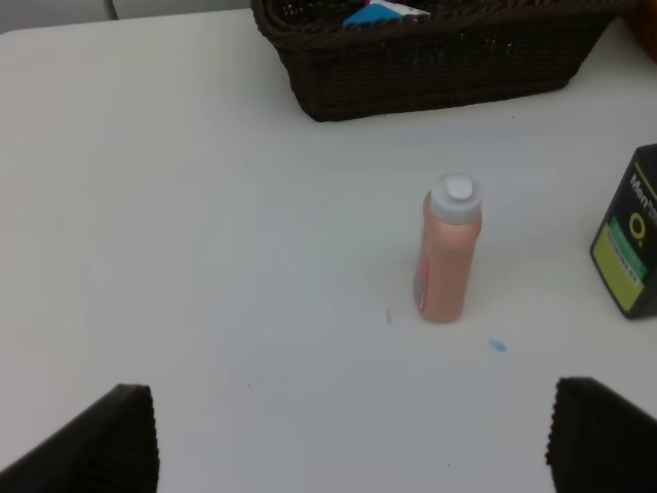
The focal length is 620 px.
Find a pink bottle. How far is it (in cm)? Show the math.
Position in the image: (449, 256)
Edge pixels: (420, 244), (474, 251)
Size in pixels = √((474 − 420)² + (251 − 244)²) = 54 px
Actual size ≈ 3.3 cm
Distance = focal length × actual size ÷ size in pixels = 620 × 3.3 ÷ 54 = 37.9 cm
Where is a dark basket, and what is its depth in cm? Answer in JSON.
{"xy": [440, 78], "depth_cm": 51.5}
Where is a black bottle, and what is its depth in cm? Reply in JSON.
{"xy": [630, 248], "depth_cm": 39.1}
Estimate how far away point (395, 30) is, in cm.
45.2
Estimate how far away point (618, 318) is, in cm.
42.3
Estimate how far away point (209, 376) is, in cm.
40.5
